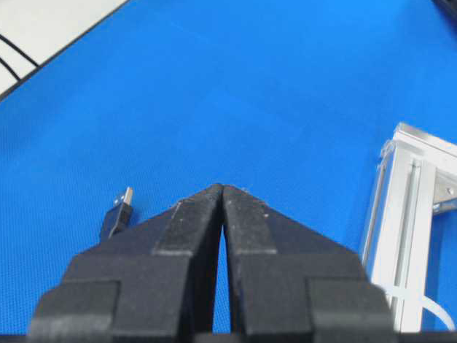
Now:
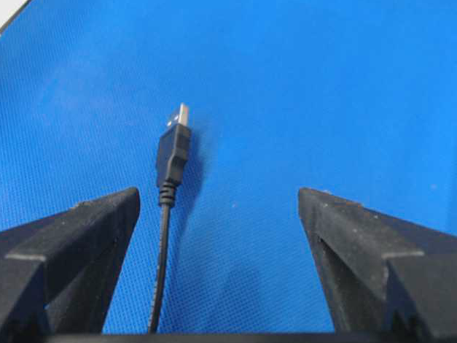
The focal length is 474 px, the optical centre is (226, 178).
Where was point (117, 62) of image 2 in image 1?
[80, 146]
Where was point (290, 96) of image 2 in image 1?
hidden
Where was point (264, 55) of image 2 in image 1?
[201, 155]
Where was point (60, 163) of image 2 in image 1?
[19, 225]
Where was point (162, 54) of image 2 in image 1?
[117, 144]
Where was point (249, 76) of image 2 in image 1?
[186, 170]
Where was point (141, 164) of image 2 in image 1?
[88, 232]
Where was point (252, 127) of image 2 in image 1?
hidden
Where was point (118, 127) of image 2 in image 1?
[73, 199]
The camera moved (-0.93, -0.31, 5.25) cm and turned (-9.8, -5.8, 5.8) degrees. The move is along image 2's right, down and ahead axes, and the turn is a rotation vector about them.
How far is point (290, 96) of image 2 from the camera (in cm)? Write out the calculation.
Same point in image 1: hidden, so can't triangulate
Depth by eye ≈ 22.6 cm
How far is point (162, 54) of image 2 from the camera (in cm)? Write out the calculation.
Same point in image 1: (117, 144)
Lens distortion: small
Without the rotation = (117, 144) rotated by (9.8, 5.8, -5.8) degrees = (157, 71)
Shift in y = 71 − 54 = 17 px
Pixels from centre = 71 − 178 = -107 px
Depth = (focal length × move down − pixels from centre × move ahead) / shift = (474 × (-0.31) − (-107) × 5.25) / 17 = (-146.94 − (-561.75)) / 17 = 414.81 / 17 = 24.4 cm
